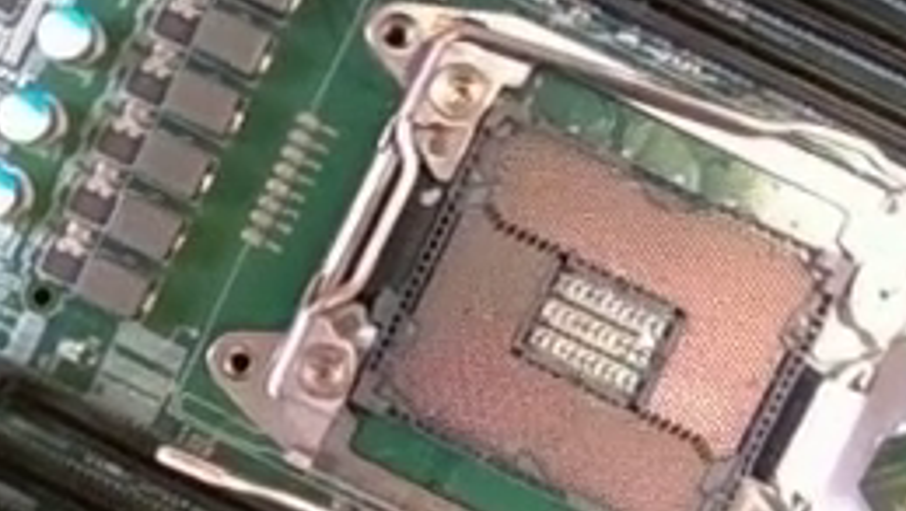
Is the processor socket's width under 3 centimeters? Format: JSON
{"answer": false}
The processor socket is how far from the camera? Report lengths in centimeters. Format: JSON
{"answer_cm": 21.0}
